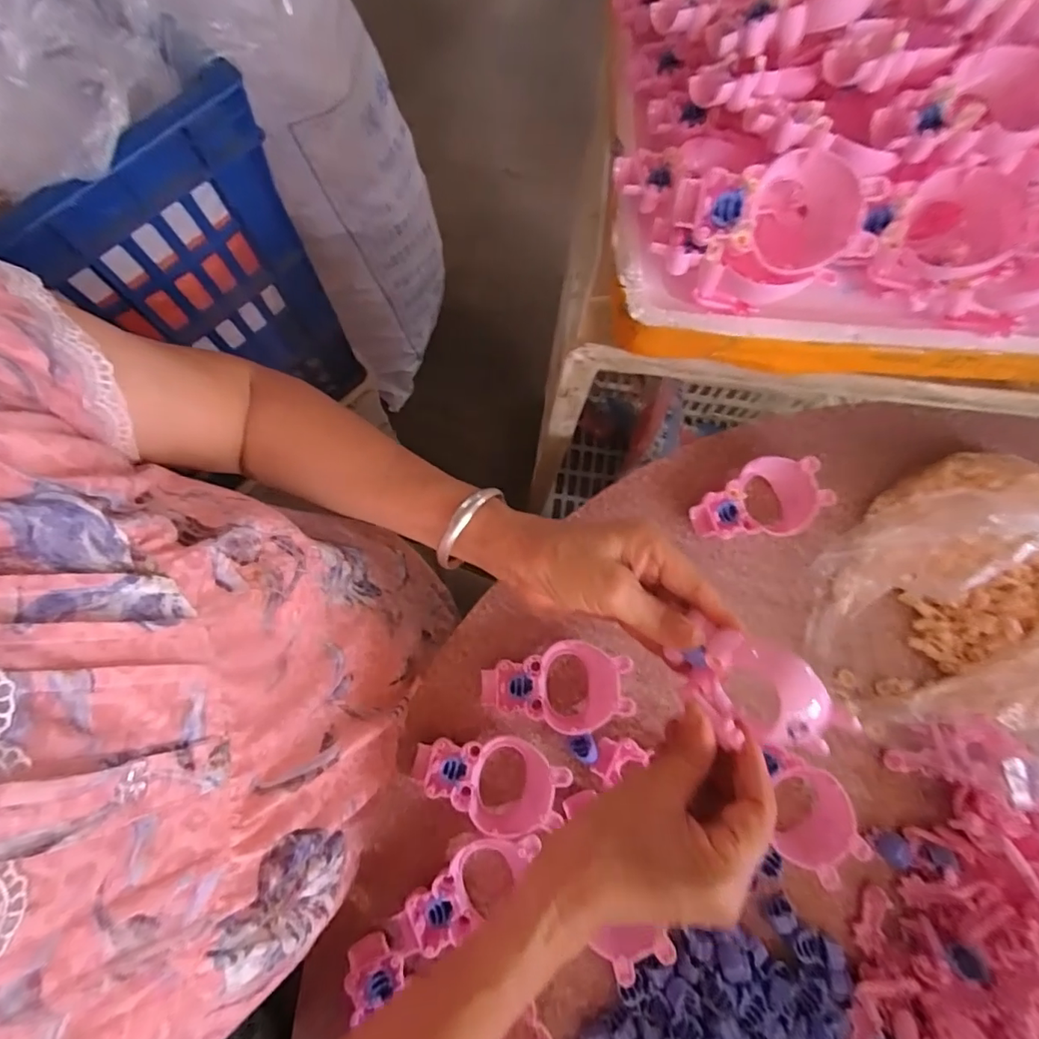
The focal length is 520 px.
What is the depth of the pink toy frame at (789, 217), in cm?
28.8
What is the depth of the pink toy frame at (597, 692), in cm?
36.6
